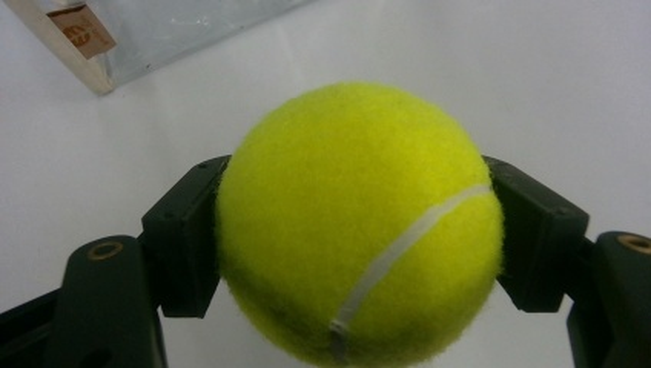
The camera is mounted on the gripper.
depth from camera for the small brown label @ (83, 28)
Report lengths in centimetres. ~16.5 centimetres
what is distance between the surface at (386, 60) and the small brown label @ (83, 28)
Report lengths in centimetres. ~16.4 centimetres
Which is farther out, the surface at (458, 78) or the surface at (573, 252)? The surface at (458, 78)
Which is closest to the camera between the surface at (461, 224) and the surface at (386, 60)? The surface at (461, 224)
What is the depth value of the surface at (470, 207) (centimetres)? ~7.0 centimetres
